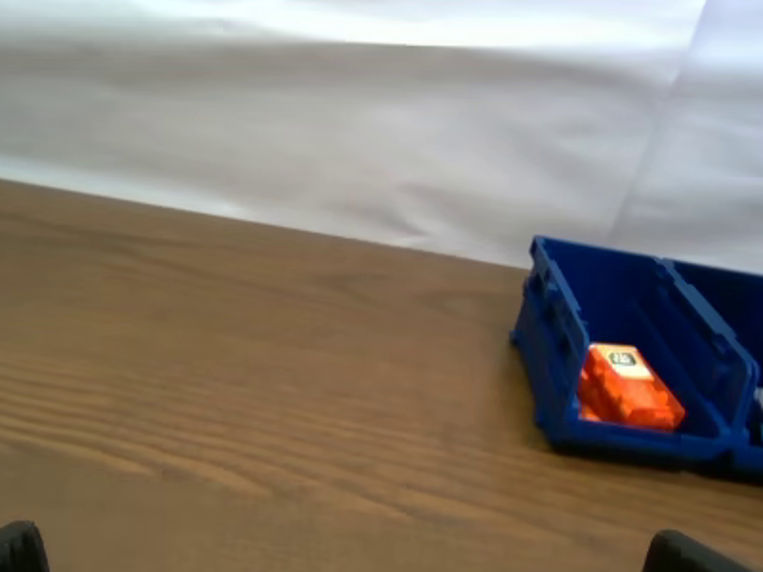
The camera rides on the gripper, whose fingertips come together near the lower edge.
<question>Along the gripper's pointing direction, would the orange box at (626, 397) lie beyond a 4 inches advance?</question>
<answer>Yes.</answer>
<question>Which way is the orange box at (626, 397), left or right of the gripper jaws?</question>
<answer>Right.</answer>
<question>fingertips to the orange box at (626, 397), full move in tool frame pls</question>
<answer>Right: 6.3 inches, then down: 4.8 inches, then forward: 10.0 inches.</answer>
